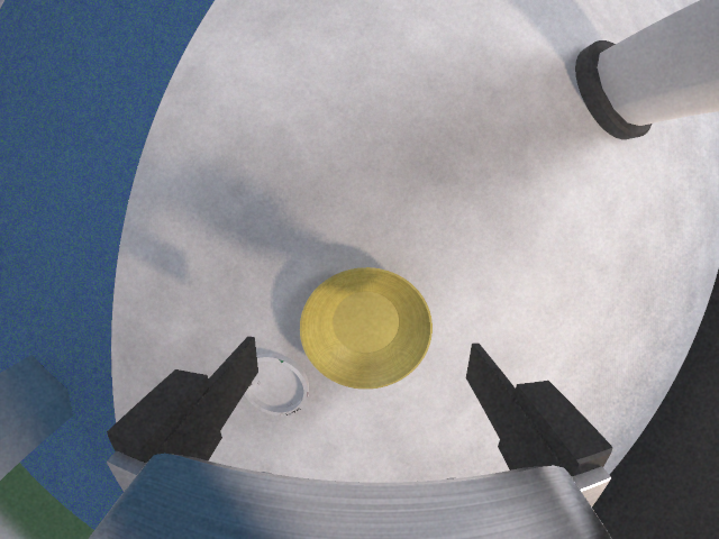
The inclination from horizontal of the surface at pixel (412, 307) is 44 deg.
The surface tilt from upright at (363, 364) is 48 deg.
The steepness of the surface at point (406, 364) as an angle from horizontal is 47 deg.
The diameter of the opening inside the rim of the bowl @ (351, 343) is 8.1 centimetres.
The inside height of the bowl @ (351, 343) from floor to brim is 1.8 centimetres.
